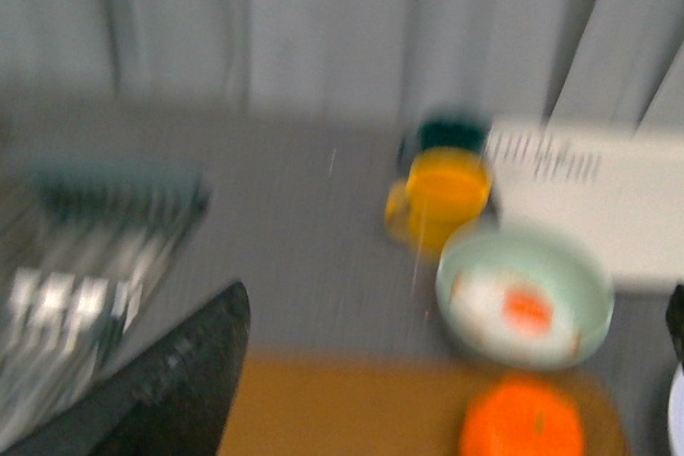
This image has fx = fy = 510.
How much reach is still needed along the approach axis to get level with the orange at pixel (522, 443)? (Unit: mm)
~94 millimeters.
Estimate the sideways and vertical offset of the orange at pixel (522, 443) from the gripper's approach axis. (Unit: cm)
6 centimeters to the right, then 19 centimeters down.
